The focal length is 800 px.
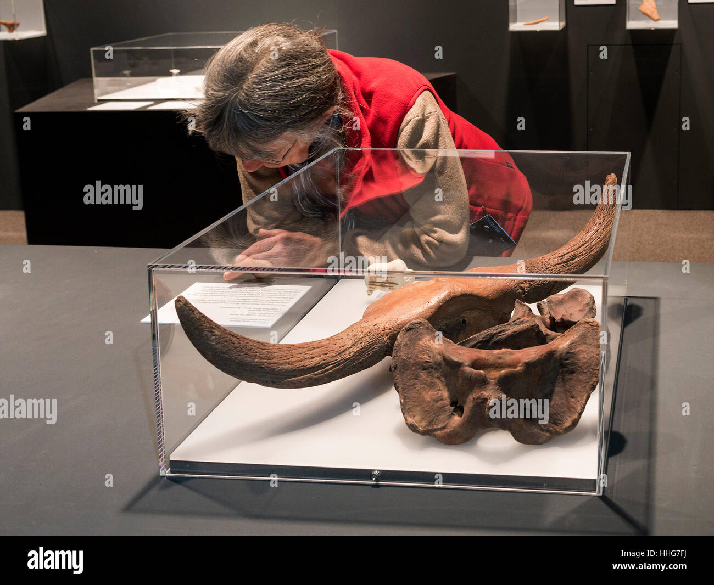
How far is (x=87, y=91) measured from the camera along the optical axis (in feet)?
11.9

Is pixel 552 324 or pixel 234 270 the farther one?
pixel 552 324

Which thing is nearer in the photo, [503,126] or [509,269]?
[509,269]

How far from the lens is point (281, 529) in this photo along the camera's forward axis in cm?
97

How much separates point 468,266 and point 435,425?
0.34 metres

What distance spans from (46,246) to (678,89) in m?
2.62

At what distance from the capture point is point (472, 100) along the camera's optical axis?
3.60 meters

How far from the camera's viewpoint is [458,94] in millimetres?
3613

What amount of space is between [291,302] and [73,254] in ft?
4.14

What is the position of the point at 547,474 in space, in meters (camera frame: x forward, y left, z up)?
(1.04, -0.25, -0.24)

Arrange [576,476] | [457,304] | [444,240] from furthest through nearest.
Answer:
[444,240] → [457,304] → [576,476]

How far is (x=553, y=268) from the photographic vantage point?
1.45 m

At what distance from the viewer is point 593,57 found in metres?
3.41

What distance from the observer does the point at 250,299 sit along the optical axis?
1.11m

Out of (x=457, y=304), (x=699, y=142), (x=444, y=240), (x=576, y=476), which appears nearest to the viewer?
(x=576, y=476)

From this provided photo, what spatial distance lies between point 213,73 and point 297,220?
0.32m

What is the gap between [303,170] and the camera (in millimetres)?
1694

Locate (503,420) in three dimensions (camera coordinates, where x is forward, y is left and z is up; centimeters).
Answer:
(108, -20, -17)

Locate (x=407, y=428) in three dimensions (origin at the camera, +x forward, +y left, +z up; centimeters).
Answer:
(115, -7, -20)

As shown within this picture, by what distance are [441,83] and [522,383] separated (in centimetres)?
255

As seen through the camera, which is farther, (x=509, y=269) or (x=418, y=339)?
(x=509, y=269)

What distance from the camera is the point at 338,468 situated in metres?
1.08

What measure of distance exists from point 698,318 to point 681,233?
2070 millimetres
